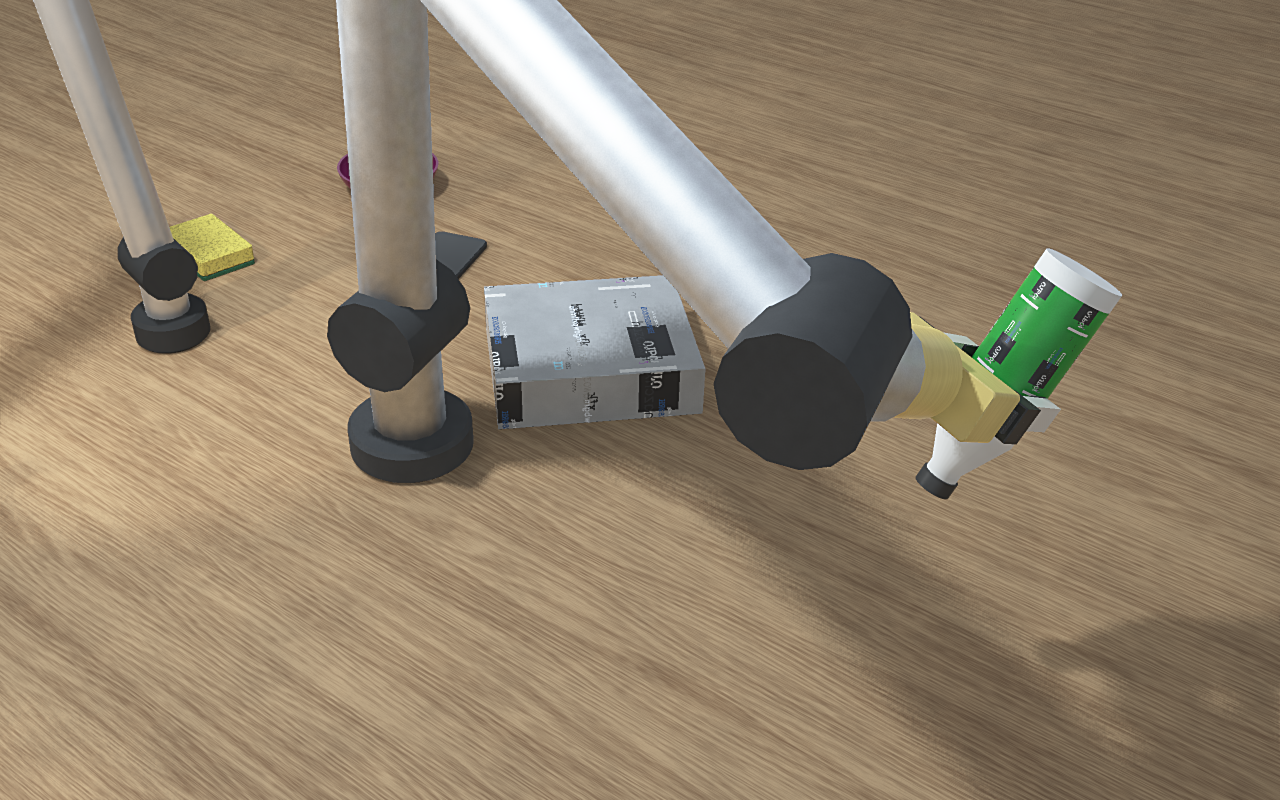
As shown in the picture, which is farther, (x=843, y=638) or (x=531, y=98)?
(x=843, y=638)

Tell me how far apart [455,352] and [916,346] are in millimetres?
725

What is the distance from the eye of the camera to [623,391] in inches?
51.70

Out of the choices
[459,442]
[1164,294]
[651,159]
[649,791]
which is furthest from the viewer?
[1164,294]

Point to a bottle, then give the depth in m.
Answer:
(1028,353), 0.935 m

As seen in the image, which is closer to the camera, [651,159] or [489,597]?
[651,159]

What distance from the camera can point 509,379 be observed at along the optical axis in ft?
4.226

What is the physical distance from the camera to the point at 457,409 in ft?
4.213

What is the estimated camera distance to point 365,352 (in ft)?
3.847

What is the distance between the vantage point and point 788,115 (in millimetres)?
1959

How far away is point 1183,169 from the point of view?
1841mm

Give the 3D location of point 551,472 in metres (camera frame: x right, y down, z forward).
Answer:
(-0.086, 0.070, 1.264)

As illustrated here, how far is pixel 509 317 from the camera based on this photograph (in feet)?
4.527

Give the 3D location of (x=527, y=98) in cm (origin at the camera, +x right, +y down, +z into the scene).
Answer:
(-7.4, -19.7, 85.2)

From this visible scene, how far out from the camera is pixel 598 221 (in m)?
1.676

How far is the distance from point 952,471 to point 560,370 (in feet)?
1.486

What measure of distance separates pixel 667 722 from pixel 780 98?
4.063 feet

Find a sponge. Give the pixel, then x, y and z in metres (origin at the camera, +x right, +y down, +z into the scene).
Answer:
[213,246], at (-0.506, -0.182, 1.547)

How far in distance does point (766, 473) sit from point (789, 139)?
0.771 meters
